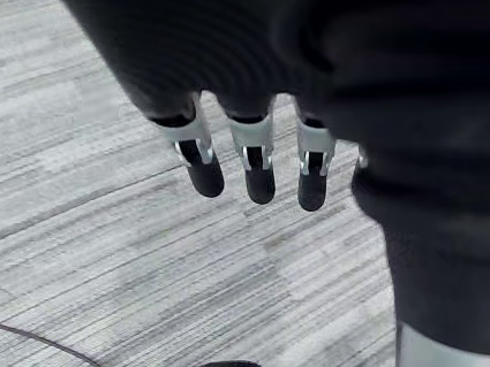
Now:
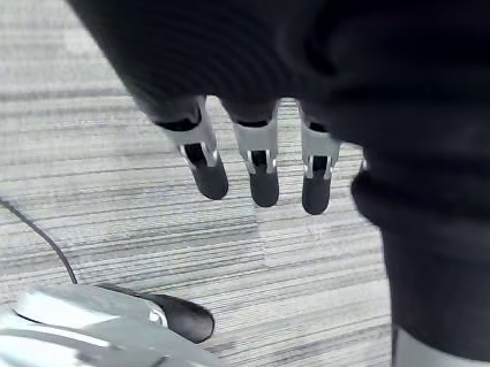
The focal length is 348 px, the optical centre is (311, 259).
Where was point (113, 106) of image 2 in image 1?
[105, 205]
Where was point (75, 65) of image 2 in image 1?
[57, 180]
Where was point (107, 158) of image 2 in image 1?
[116, 254]
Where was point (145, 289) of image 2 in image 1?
[191, 364]
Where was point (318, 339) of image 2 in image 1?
[370, 354]
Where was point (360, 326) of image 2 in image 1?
hidden
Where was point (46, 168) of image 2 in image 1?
[63, 284]
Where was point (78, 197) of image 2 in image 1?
[101, 300]
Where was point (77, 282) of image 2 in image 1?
out of view
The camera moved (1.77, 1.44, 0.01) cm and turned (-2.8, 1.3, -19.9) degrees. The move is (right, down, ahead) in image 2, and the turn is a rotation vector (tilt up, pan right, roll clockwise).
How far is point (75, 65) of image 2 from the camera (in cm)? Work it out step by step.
Same point in image 1: (57, 180)
Lens distortion: small
Without the rotation = (57, 180) rotated by (2.8, -1.3, 19.9) degrees = (87, 74)
Disparity in x = 87 − 75 = 12 px
Pixels from centre = 87 − 311 = -224 px
Depth = (focal length × move right − pixels from centre × move ahead) / disparity = (348 × 1.77 − (-224) × 0.01) / 12 = (615.96 − (-2.24)) / 12 = 618.2 / 12 = 51.5 cm
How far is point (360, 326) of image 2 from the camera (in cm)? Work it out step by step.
Same point in image 1: hidden, so can't triangulate
Depth ≈ 60.8 cm
